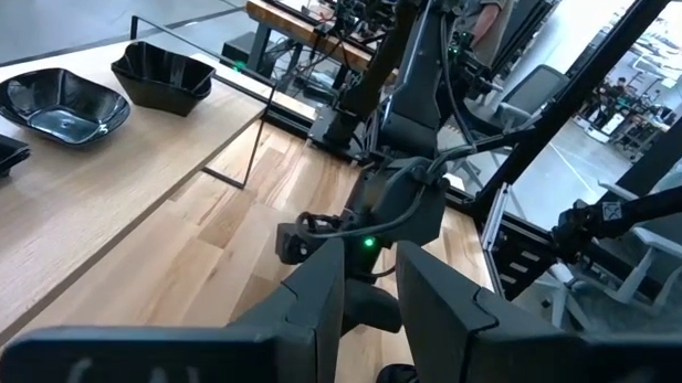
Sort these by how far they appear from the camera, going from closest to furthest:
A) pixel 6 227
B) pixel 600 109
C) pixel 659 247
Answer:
pixel 6 227 → pixel 659 247 → pixel 600 109

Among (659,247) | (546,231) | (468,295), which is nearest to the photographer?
(468,295)

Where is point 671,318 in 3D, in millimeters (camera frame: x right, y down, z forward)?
(1746, 671, 1849)

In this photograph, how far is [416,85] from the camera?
1.296 feet

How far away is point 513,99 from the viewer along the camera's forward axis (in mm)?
2752

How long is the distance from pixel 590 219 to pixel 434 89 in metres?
0.663

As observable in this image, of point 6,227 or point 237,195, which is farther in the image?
point 237,195

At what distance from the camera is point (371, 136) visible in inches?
14.88

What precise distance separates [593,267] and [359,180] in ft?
7.582

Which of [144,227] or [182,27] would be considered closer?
[144,227]

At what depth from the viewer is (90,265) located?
0.231m

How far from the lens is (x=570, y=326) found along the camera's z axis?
2.298 m

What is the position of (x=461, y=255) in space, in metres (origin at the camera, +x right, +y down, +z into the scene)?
(0.238, 0.127, 0.702)

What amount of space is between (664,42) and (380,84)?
4837mm

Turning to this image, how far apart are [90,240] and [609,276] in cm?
247.2

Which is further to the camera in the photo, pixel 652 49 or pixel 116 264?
pixel 652 49

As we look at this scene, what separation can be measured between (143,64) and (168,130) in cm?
9.5

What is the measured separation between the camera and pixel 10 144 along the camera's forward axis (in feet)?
0.786

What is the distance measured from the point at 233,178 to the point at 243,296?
0.229 m

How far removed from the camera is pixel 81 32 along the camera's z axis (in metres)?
2.454

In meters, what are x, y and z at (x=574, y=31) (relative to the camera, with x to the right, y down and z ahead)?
(2.374, -1.631, 3.604)

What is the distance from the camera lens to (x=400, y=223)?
1.007ft

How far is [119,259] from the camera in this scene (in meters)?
0.399
